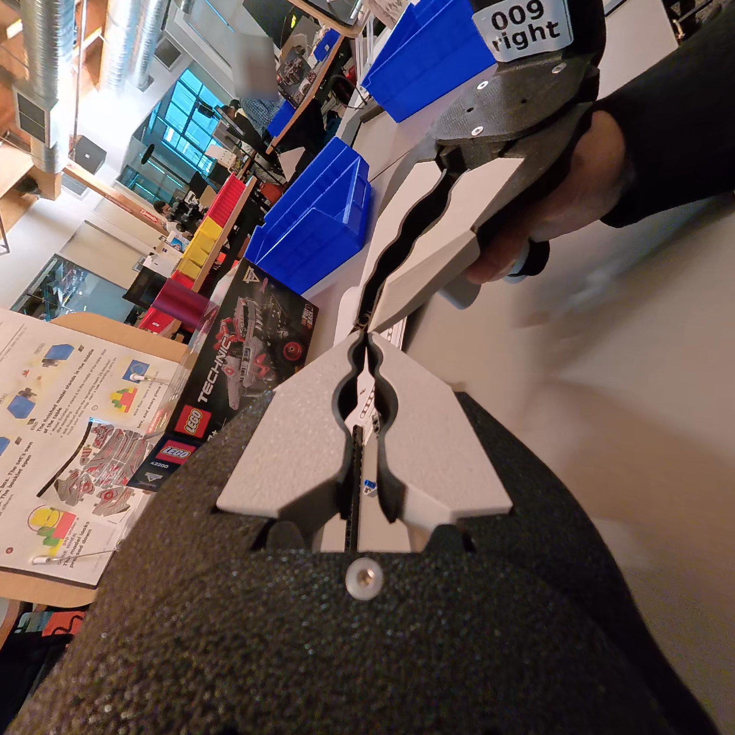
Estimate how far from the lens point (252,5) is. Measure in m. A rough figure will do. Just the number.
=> 4.45
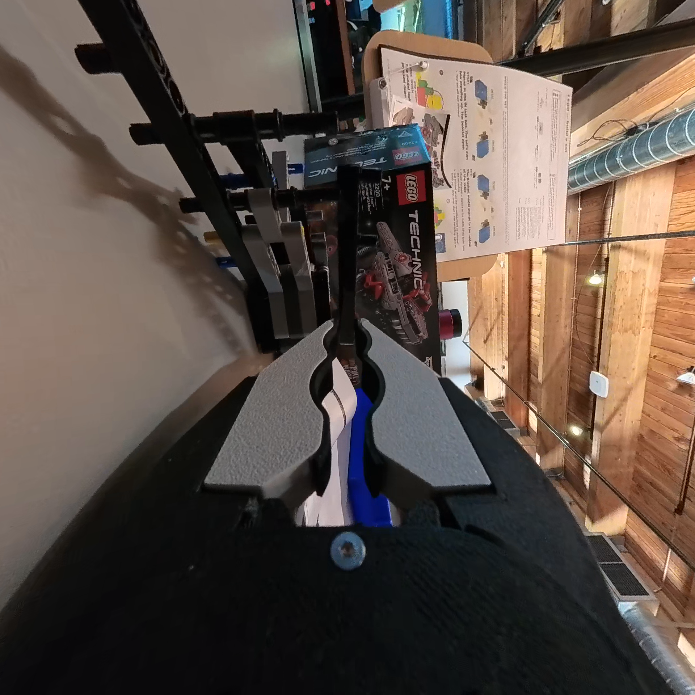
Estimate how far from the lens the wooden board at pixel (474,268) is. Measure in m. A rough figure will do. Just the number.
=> 0.51
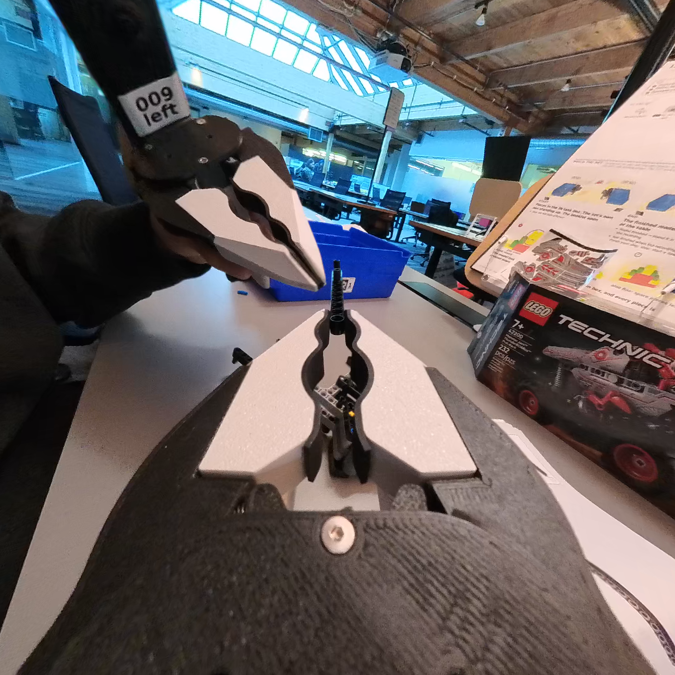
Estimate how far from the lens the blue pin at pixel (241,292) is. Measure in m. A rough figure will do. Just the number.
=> 0.46
